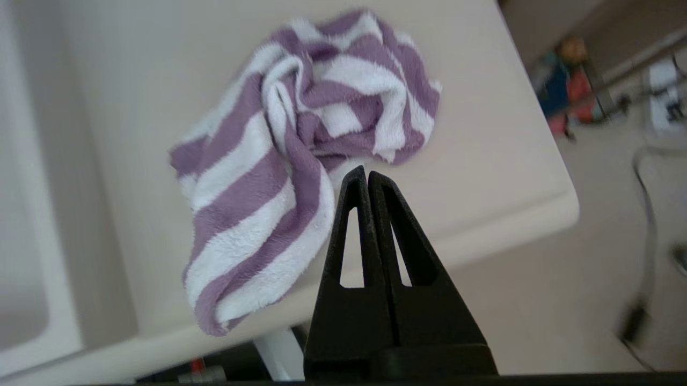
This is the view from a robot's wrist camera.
I want to know how far the surface at 622,301 is from the camera. No need to be exact.
=> 1.12 m
More than 0.16 m between the camera and the surface at 298,149? Reply YES or NO.
=> YES
Please compare the surface at 432,206 and the surface at 661,91 and say which is nearer to the camera.
=> The surface at 432,206
Compute the depth of the surface at 100,154 in camera coordinates. No need to be exact.
=> 0.29 m
